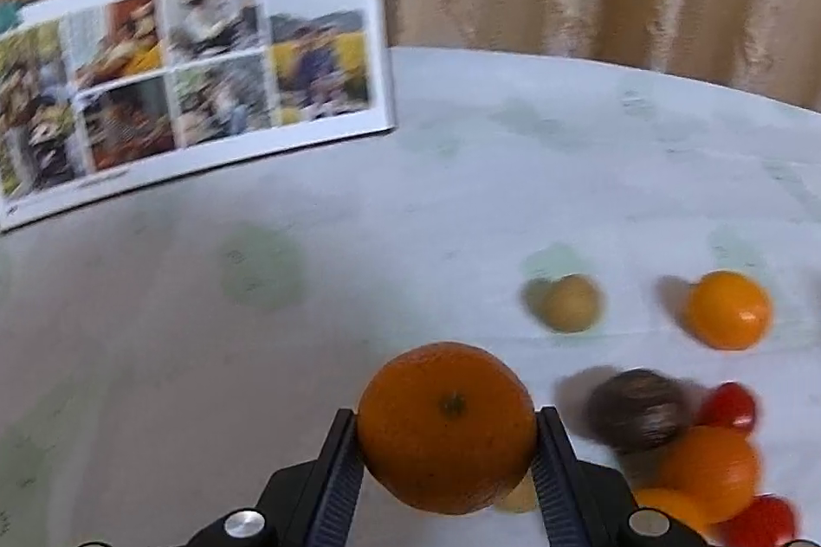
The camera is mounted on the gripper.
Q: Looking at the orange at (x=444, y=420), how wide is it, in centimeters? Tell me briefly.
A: To fit around the orange at (x=444, y=420), the fingers should spread 3.7 cm.
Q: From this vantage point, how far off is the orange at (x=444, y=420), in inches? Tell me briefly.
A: Measured from the camera, the orange at (x=444, y=420) is 4.0 in away.
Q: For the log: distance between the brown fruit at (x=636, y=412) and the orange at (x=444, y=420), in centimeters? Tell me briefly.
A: The Euclidean distance from the brown fruit at (x=636, y=412) to the orange at (x=444, y=420) measures 10.8 cm.
